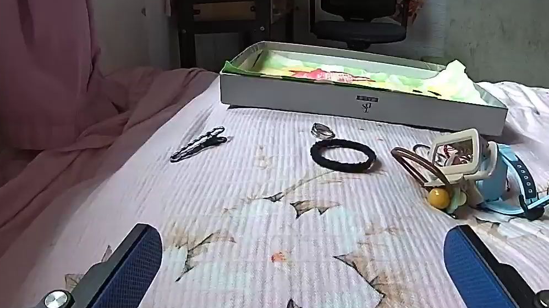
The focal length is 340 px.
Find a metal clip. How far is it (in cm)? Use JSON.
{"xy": [212, 138], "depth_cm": 30.8}
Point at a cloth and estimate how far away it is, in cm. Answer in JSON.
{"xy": [56, 185], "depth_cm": 44.0}
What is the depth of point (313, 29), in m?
1.785
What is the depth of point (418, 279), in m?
0.154
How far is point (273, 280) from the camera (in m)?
0.158
